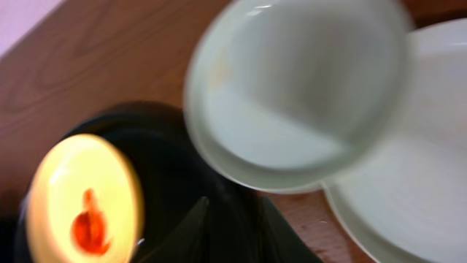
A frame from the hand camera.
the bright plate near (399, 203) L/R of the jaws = right
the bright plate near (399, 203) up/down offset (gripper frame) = down by 0.053 meters
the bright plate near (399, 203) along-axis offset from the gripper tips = 0.068 meters
